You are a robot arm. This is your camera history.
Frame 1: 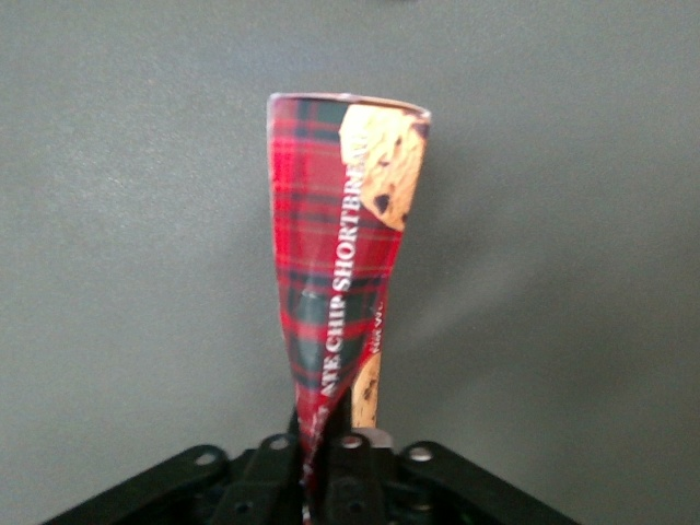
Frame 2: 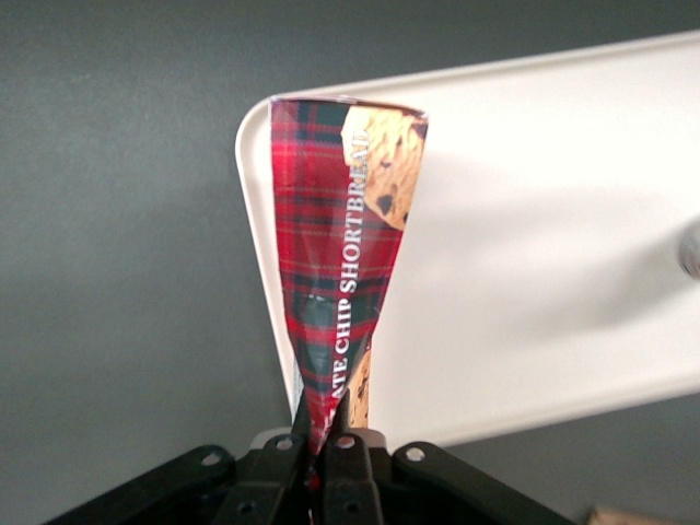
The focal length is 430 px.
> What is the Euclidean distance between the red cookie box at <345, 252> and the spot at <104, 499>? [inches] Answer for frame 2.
3.1 in
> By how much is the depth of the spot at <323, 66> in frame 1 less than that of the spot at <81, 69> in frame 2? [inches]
2.8 in
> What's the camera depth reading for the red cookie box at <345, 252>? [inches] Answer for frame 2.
4.4 in
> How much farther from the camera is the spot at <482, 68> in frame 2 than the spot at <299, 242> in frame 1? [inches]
6.5 in
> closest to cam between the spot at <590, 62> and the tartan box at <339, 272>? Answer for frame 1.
The tartan box at <339, 272>
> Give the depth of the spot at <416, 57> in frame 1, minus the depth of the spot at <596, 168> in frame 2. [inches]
-4.5 in
